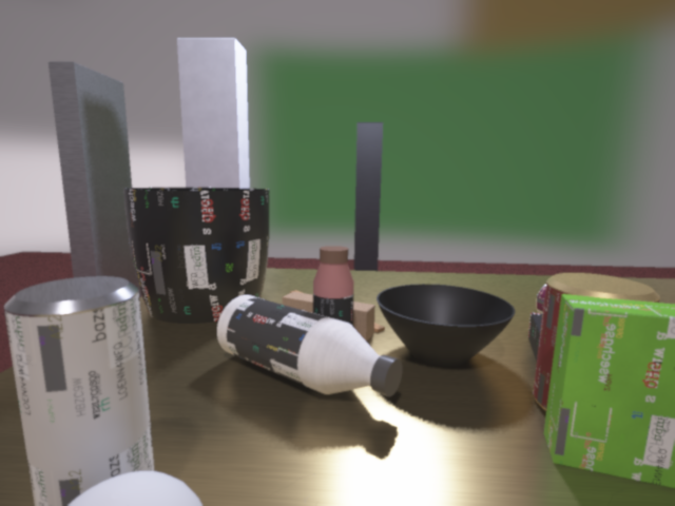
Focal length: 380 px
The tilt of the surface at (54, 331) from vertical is 0 degrees.
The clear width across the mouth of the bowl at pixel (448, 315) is 139 millimeters.
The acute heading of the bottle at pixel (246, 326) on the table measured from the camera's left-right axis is 37 degrees.
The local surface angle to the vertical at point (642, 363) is 0 degrees.
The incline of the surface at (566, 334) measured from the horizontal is 89 degrees.
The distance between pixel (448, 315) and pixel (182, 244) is 334 millimeters.
